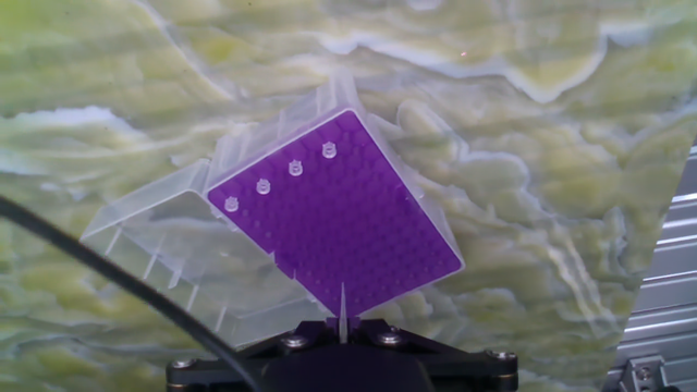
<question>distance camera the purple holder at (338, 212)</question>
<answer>About 9.3 in</answer>
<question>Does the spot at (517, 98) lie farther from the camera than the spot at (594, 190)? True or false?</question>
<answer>False</answer>
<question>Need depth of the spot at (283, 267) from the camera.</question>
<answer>About 10.1 in</answer>
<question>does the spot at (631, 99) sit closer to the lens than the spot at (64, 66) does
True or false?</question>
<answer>False</answer>
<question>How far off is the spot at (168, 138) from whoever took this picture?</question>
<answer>About 10.0 in</answer>
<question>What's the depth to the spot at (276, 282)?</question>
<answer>About 12.8 in</answer>
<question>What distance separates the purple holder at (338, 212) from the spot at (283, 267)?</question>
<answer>About 1.8 in</answer>
